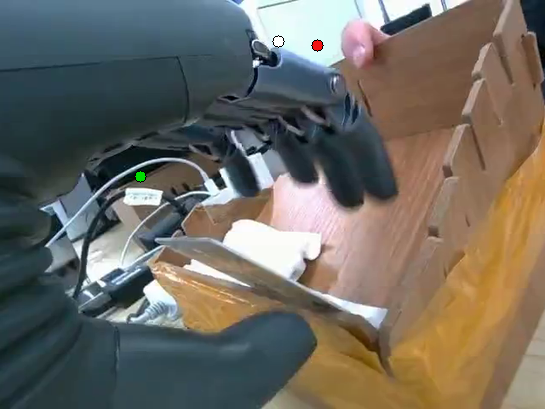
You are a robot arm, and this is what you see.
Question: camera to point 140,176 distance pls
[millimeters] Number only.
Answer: 695

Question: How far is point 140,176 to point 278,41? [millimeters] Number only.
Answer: 402

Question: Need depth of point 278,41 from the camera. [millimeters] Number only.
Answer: 401

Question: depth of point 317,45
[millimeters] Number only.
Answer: 434

